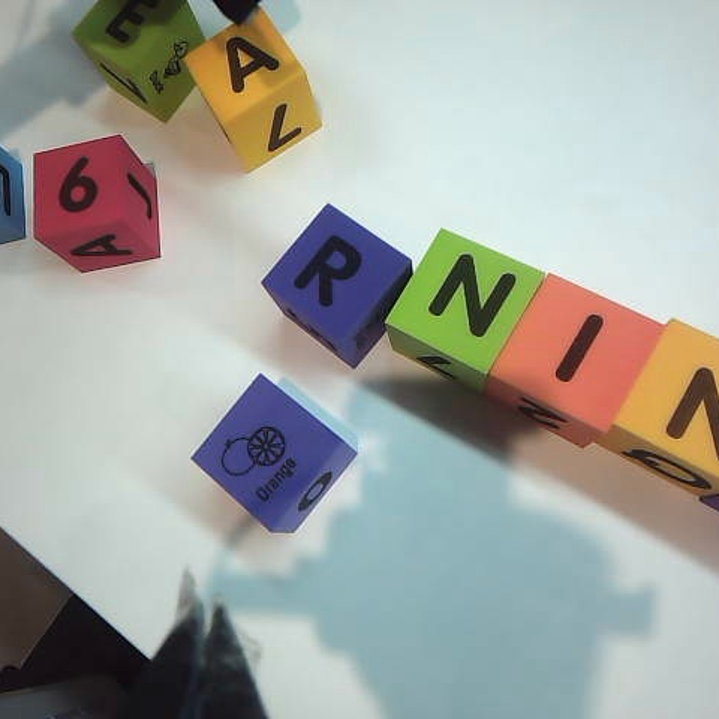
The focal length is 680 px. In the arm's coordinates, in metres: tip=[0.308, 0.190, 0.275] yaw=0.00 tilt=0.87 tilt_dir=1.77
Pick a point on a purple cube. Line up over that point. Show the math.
Purple cube: pixel (339, 280)
Spot straight below the gripper: (375, 584)
Offset right in the image ≈ -0.007 m
Offset up in the image ≈ 0.138 m
Image right, in the arm's axes = (cos(yaw), sin(yaw)) = (cos(0.00), sin(0.00)) = (1.000, 0.000)
Image up, in the arm's axes = (-sin(yaw), cos(yaw)) = (0.000, 1.000)
Move = offset right × image right + offset up × image up = -0.007 × (1.000, 0.000) + 0.138 × (0.000, 1.000) = (-0.007, 0.138) m
Goal = tip + move = (0.308, 0.190) + (-0.007, 0.138) = (0.301, 0.328) m
Distance to move = √((-0.007)² + 0.138²) = 0.138 m
Lined up before the move (within 0.02 m)? 0.138 ≥ 0.02, so no
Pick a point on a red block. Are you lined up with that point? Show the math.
Red block: pixel (96, 193)
Spot straight below the gripper: (375, 584)
Offset right in the image ≈ -0.138 m
Offset up in the image ≈ 0.198 m
Image right, in the arm's axes = (cos(yaw), sin(yaw)) = (cos(0.00), sin(0.00)) = (1.000, 0.000)
Image up, in the arm's axes = (-sin(yaw), cos(yaw)) = (0.000, 1.000)
Move = offset right × image right + offset up × image up = -0.138 × (1.000, 0.000) + 0.198 × (0.000, 1.000) = (-0.138, 0.198) m
Goal = tip + move = (0.308, 0.190) + (-0.138, 0.198) = (0.170, 0.388) m
Distance to move = √((-0.138)² + 0.198²) = 0.241 m
Lined up (within 0.02 m)? 0.241 ≥ 0.02, so no
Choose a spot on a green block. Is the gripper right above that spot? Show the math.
Green block: pixel (456, 315)
Spot straight below the gripper: (375, 584)
Offset right in the image ≈ 0.045 m
Offset up in the image ≈ 0.117 m
Image right, in the arm's axes = (cos(yaw), sin(yaw)) = (cos(0.00), sin(0.00)) = (1.000, 0.000)
Image up, in the arm's axes = (-sin(yaw), cos(yaw)) = (0.000, 1.000)
Move = offset right × image right + offset up × image up = 0.045 × (1.000, 0.000) + 0.117 × (0.000, 1.000) = (0.045, 0.117) m
Goal = tip + move = (0.308, 0.190) + (0.045, 0.117) = (0.353, 0.307) m
Distance to move = √(0.045² + 0.117²) = 0.125 m
Lined up (within 0.02 m)? 0.125 ≥ 0.02, so no
